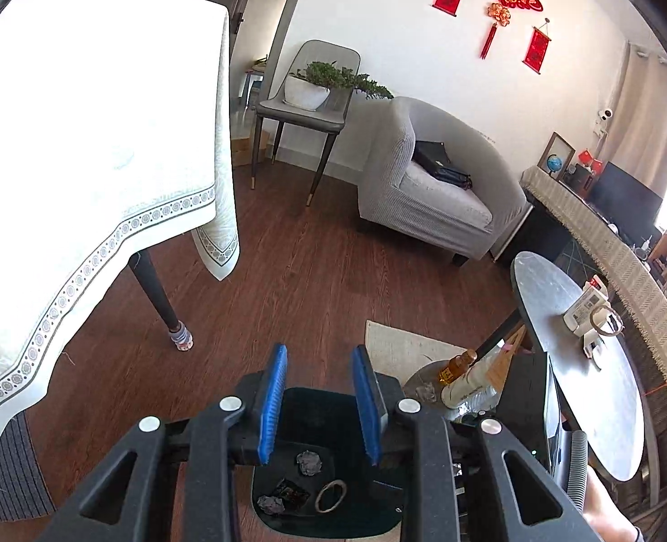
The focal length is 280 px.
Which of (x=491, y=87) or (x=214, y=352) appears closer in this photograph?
(x=214, y=352)

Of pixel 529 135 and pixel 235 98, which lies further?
pixel 235 98

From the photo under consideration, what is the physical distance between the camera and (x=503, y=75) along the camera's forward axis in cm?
111.5

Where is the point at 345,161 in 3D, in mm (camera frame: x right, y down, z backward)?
(82, -678, -1631)

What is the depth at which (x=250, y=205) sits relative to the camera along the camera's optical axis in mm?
1204

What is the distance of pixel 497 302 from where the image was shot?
1.289 m

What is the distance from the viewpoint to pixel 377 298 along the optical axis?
1.009m

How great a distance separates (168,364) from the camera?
1.906ft

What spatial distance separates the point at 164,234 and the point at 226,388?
45.8 centimetres

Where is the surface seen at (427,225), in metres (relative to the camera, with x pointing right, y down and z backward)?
(0.415, -0.200, -1.164)

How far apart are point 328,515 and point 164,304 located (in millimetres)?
577

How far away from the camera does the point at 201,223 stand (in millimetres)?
329

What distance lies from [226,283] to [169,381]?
0.372 m

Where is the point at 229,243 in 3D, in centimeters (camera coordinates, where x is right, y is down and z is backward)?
(-17.1, -4.6, -43.4)

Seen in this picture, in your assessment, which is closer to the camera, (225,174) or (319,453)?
(225,174)

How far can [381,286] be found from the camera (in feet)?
3.491

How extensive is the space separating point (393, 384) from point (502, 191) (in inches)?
52.42

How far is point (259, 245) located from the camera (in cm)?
101.9

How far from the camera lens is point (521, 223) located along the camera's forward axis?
1444 mm

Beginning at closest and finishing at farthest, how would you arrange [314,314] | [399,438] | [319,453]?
[399,438]
[319,453]
[314,314]

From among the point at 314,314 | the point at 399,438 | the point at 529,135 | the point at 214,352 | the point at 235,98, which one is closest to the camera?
the point at 399,438

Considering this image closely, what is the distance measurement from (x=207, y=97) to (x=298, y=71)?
1120 millimetres

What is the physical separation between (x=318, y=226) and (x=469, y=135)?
1.006 m
